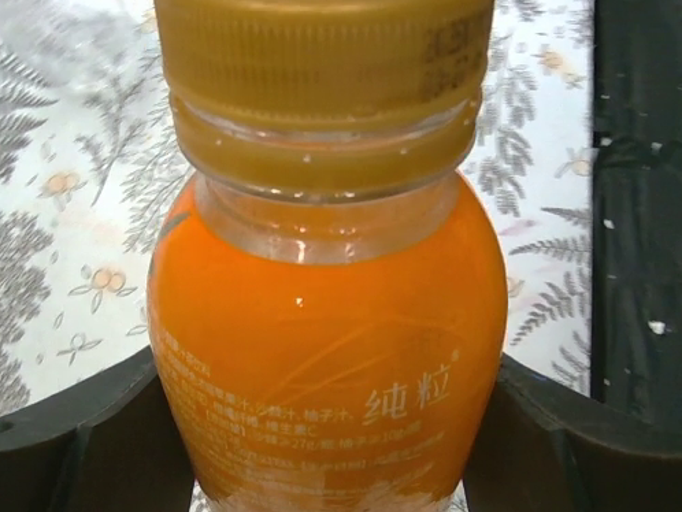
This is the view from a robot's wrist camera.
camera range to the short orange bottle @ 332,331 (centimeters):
6.8
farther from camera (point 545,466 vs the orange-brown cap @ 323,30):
point 545,466
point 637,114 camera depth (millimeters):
278
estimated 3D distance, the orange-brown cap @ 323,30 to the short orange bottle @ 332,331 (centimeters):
3.5
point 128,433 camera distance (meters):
0.087
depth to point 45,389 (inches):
9.6
